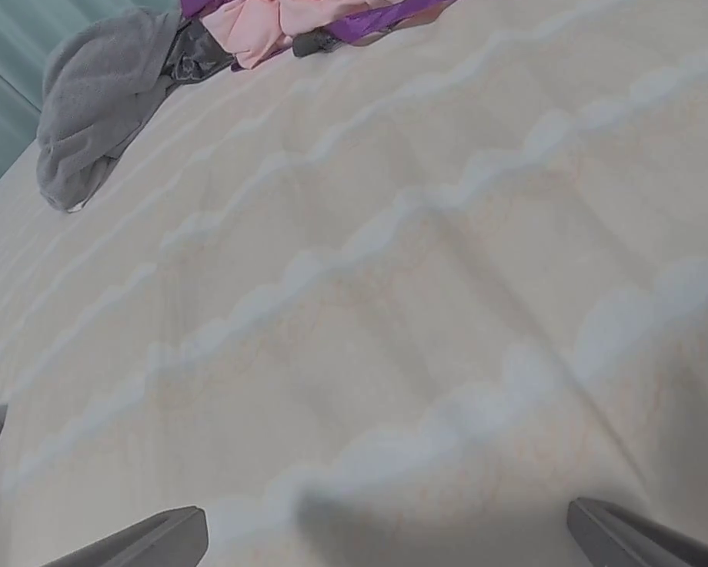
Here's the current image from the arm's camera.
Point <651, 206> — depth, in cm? around 10.6 centimetres
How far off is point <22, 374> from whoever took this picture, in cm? around 25.0 centimetres
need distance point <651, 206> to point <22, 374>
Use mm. around 386 millimetres
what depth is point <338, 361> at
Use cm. around 12.9 centimetres
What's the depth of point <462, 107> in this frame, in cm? around 16.9 centimetres
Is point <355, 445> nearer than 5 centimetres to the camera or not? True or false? false
